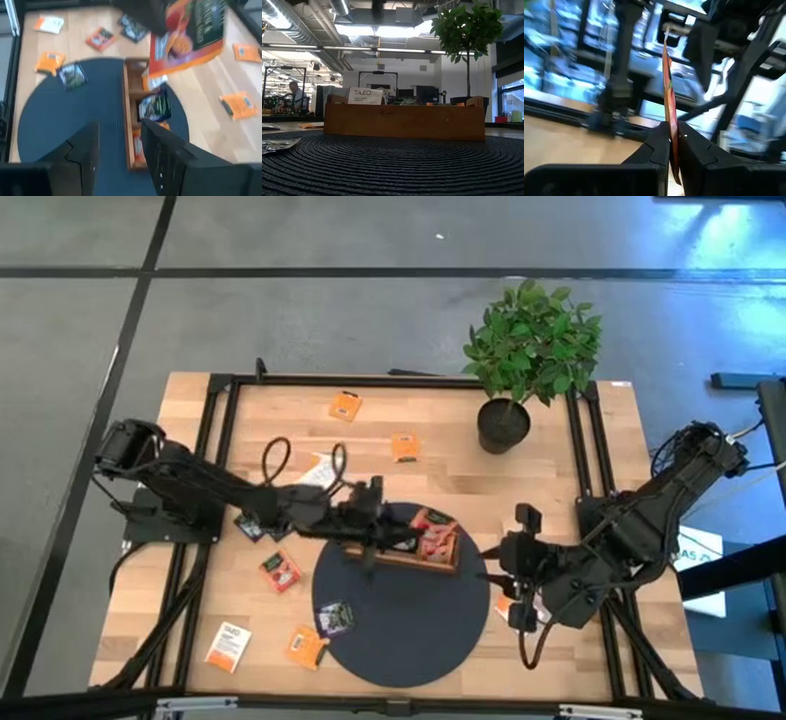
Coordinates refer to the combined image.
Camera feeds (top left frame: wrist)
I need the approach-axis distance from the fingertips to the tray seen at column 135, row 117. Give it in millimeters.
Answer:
Still 266 millimeters.
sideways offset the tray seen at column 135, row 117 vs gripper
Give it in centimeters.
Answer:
That's 5.6 centimeters right.
